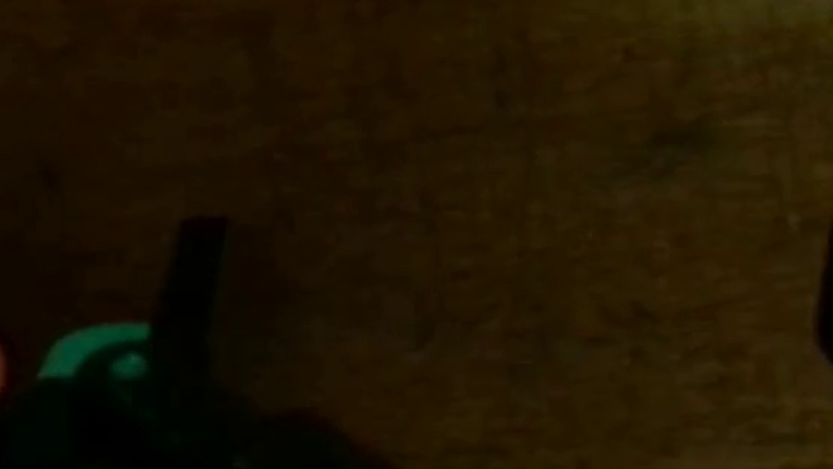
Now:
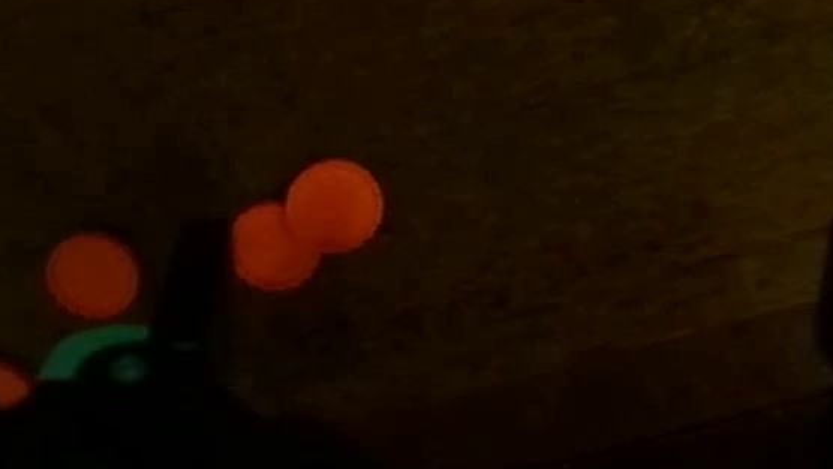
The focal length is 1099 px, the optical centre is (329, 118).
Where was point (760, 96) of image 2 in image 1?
[345, 334]
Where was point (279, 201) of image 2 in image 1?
out of view
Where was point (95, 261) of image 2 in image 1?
out of view
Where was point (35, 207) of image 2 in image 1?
out of view
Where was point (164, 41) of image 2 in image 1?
out of view
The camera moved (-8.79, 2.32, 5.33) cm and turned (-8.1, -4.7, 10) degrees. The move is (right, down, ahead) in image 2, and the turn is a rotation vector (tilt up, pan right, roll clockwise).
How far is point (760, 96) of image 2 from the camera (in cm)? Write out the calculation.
In image 1: (345, 334)
Lens distortion: small
With the camera's turn undone = (345, 334) rotated by (8.1, 4.7, -10) degrees = (458, 164)
Parallax in x = 458 - 760 = -302 px
Pixels from centre = 458 - 329 = 129 px
Depth = (focal length * move right - pixels from centre * move ahead) / parallax = (1099 * (-8.79) - 129 * 5.33) / (-302) = (-9660.21 - 687.57) / (-302) = -10347.78 / (-302) = 34.3 cm
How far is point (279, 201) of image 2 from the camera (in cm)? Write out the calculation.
In image 1: out of view, so can't triangulate
Estimated depth ≈ 36.8 cm
